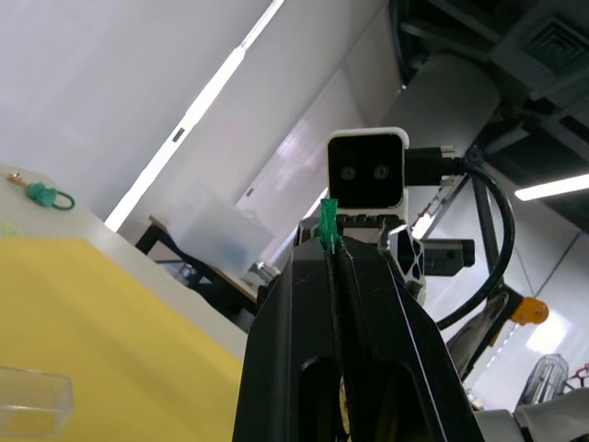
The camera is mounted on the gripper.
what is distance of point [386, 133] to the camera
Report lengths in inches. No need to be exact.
approx. 8 in
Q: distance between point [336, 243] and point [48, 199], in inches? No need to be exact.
approx. 28 in
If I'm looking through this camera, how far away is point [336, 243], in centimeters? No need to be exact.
approx. 9 cm
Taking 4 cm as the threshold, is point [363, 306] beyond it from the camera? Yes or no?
yes
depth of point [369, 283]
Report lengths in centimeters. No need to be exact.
approx. 7 cm
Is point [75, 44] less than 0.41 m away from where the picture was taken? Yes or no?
no
